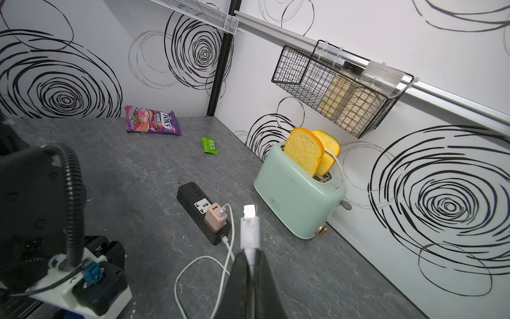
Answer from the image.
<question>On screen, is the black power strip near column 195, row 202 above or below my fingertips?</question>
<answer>Above.</answer>
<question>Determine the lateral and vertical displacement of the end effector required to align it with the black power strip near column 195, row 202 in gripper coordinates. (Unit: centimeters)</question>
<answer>Left 13 cm, down 19 cm.</answer>
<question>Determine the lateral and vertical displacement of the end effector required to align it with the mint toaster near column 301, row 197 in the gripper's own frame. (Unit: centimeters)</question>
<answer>Right 13 cm, down 19 cm.</answer>
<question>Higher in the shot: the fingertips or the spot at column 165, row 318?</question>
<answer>The fingertips.</answer>
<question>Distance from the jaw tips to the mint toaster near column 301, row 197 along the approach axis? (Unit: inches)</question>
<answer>Approximately 12 in.</answer>
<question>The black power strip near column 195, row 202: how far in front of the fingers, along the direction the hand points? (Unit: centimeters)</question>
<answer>Approximately 28 cm.</answer>
